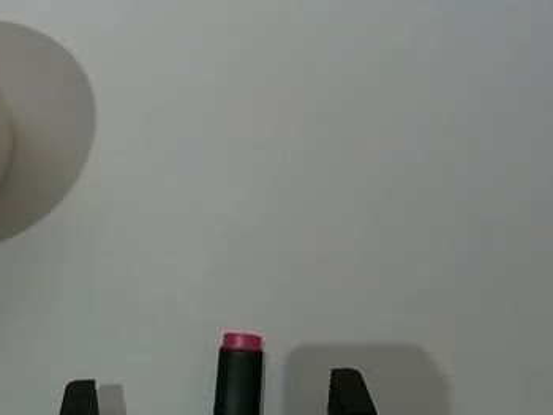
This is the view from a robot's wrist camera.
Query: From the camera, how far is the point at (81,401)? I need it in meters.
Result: 0.153
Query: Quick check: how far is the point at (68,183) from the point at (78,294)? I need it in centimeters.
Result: 4.0
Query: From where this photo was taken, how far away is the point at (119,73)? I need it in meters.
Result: 0.229
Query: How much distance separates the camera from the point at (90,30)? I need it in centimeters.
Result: 23.5
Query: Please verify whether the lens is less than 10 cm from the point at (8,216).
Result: No.
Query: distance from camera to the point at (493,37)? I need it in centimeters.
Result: 25.4
